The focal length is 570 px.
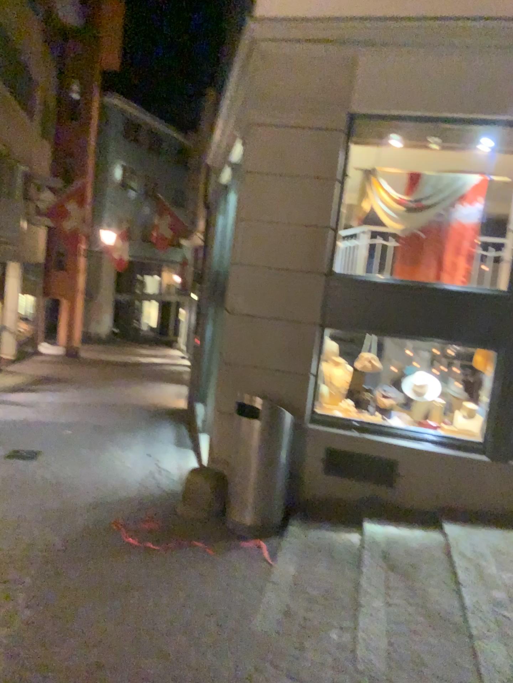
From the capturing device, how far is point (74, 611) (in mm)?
3354

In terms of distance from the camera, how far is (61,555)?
412cm

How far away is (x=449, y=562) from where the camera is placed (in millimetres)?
4109

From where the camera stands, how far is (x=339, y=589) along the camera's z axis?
12.2ft

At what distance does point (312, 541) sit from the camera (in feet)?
15.0

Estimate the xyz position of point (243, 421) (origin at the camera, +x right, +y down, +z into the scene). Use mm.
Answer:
(-106, 753, 4867)

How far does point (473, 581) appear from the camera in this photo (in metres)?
3.77

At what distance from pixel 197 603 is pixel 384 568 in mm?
1383

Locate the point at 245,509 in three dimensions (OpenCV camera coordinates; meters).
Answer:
(-0.08, 1.47, 4.74)

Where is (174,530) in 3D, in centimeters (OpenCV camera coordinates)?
(-67, 161, 464)

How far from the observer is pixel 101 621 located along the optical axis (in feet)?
10.6

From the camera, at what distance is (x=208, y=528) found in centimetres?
472

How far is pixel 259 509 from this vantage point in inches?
186

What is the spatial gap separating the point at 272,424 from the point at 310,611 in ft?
5.37
